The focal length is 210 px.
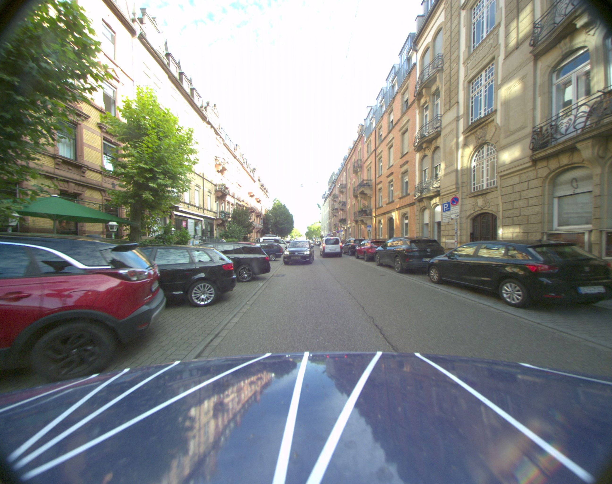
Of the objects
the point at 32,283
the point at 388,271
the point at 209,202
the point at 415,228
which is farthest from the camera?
the point at 209,202

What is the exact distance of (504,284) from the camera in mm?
4888

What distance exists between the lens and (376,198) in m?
24.2

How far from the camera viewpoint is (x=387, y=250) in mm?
10637

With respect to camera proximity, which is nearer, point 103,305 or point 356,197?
point 103,305

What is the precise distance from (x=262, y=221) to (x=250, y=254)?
5362 centimetres

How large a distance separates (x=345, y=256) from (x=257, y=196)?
128 ft

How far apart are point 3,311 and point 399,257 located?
32.2 feet

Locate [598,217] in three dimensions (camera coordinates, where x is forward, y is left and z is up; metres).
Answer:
(5.93, -8.05, 0.73)

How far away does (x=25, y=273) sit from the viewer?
2266 mm

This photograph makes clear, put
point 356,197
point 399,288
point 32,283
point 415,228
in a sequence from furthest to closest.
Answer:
point 356,197 → point 415,228 → point 399,288 → point 32,283

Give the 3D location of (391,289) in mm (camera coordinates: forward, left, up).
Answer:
(7084, -2764, -1481)

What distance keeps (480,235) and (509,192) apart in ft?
8.04

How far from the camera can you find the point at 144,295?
2950 millimetres

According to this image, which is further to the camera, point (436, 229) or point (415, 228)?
point (415, 228)

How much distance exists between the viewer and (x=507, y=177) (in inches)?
333

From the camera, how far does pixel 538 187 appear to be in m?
7.44

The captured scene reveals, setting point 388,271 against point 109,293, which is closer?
point 109,293

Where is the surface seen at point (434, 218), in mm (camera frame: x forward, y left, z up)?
(13755, -8116, 1644)

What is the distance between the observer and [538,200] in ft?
24.5

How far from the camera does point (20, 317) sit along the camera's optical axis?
208cm

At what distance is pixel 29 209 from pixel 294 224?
218ft

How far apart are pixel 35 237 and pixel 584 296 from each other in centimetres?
1801
